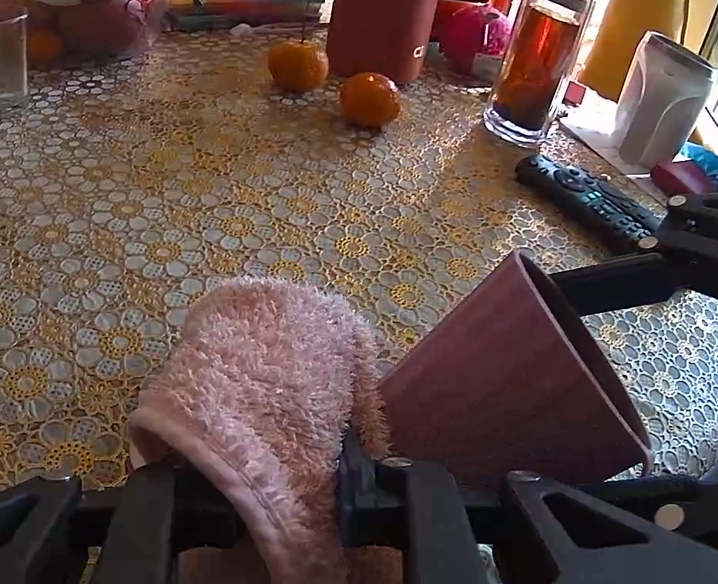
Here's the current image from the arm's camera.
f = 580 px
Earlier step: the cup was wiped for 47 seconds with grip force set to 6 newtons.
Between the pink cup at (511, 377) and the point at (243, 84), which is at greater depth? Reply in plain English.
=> I'd go with the point at (243, 84).
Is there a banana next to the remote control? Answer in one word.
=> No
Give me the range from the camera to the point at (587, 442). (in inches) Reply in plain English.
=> Maybe 5.3 in.
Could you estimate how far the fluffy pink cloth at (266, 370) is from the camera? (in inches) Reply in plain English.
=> Its depth is about 5.0 in.
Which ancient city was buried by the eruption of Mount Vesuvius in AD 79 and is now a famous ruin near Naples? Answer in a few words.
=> Pompeii
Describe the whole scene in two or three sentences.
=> Black grippers are at work over a table with a flower-patterned covering, near a fluffy pink cloth and a tilted mauve cup. Farther back are two small orange fruits, a reddish cylinder, a glass of amber liquid and a black remote control. Bright light comes in from the upper right.
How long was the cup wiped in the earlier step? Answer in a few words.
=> 47 seconds
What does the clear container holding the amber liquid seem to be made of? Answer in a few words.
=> Glass or clear plastic
